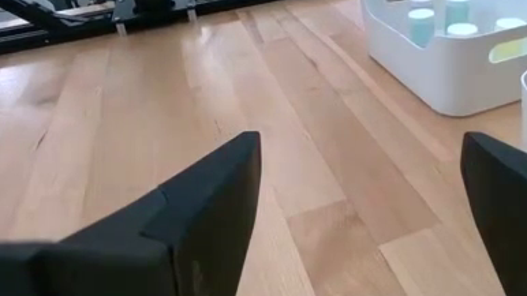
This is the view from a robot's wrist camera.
the white bin at x=463, y=85 side relative to gripper (left/right): Right
forward reach from the jaw tips to the white bin at x=463, y=85: 25.8 centimeters
the round white cap at x=418, y=14 along-axis distance ahead of gripper: 37.6 centimeters
the round white cap at x=418, y=14 lateral offset from the fingertips: Right by 9.3 centimeters
